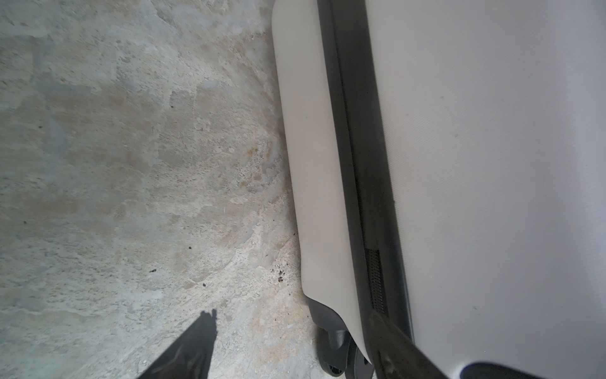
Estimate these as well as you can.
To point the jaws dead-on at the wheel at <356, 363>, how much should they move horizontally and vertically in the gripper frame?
To line the gripper up with the wheel at <356, 363>, it should move 6.7 centimeters to the right and 15.0 centimeters down.
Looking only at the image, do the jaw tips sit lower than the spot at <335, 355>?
No.
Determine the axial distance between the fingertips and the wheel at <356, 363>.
Measured along the approach axis, the fingertips are short of the wheel at <356, 363> by 6.3 centimeters.
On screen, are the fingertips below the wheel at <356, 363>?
No.
